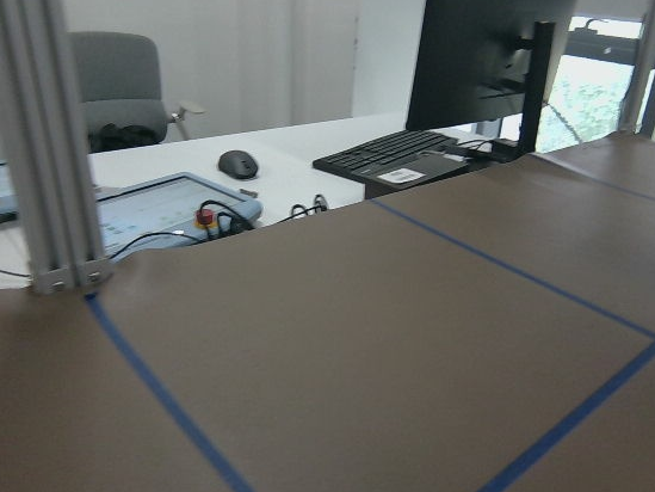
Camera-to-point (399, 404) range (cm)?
approximately 41.5 centimetres
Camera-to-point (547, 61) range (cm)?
approximately 103.8 centimetres
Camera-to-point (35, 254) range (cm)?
approximately 49.1 centimetres
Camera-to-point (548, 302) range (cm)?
approximately 55.5 centimetres
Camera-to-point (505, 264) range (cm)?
approximately 62.4 centimetres
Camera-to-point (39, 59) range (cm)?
approximately 43.3 centimetres
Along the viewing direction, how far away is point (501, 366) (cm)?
approximately 46.1 centimetres
